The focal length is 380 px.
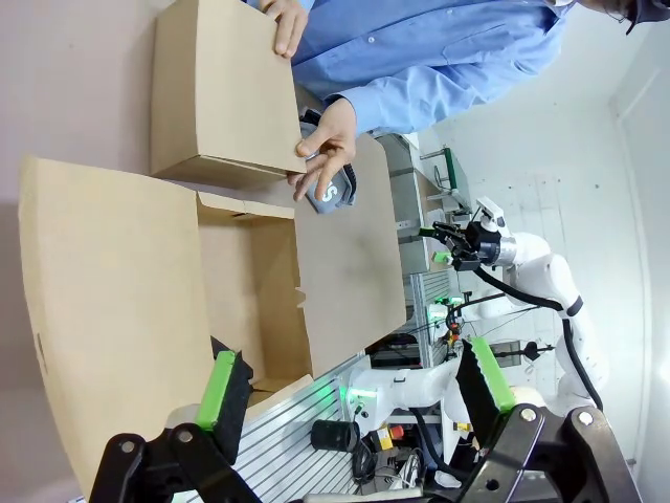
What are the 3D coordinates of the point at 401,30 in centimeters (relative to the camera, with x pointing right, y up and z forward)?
(12.5, 42.5, 62.0)

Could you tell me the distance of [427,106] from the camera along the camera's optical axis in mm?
648

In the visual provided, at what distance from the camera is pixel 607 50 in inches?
90.62

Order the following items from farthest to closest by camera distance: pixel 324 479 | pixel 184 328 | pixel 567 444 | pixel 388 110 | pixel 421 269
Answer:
pixel 421 269 > pixel 324 479 > pixel 388 110 > pixel 184 328 > pixel 567 444

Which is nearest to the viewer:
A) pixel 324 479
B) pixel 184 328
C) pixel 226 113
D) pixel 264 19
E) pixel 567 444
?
pixel 567 444

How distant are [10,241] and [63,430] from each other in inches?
7.61

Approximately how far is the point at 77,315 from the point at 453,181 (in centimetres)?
244.1

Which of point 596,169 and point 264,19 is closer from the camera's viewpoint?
point 264,19

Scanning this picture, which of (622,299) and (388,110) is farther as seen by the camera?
(622,299)

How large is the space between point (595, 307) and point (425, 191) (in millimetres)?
2417

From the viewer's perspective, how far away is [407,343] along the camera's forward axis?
2396mm

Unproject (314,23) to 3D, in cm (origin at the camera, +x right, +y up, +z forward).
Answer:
(-4.0, 46.3, 65.6)

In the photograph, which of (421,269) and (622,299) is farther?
(622,299)

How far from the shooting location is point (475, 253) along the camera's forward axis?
0.782 meters

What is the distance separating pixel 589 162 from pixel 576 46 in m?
1.389

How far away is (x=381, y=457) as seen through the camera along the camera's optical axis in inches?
47.43

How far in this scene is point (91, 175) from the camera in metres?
0.223

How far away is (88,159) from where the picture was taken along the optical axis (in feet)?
1.069

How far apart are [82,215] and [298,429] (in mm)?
766

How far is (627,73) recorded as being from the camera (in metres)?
2.548

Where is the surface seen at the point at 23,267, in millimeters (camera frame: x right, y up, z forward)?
(-169, -6, 156)

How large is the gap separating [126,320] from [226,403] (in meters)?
0.173

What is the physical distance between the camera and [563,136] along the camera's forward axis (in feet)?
11.119
